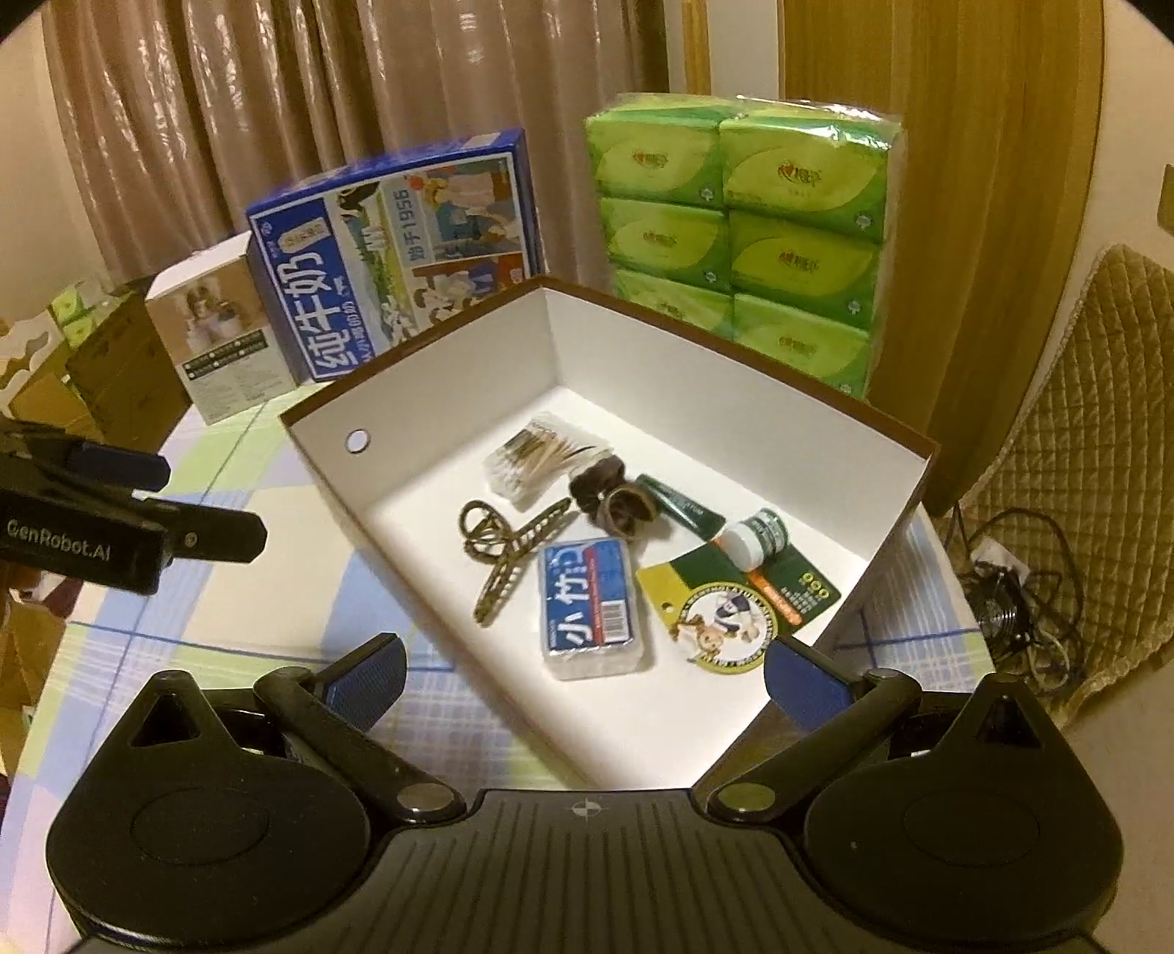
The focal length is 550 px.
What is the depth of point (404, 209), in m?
0.436
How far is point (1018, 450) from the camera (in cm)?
64.4
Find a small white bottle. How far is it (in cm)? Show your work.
Pixel: (752, 541)
Edges: (729, 556), (782, 520)
Size in the image = sqrt((782 - 729)^2 + (556 - 520)^2) = 64 px
True size ≈ 4.3 cm
Depth = focal length * true size / size in the image = 550 * 4.3 / 64 = 37.0 cm
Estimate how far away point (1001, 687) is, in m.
0.069
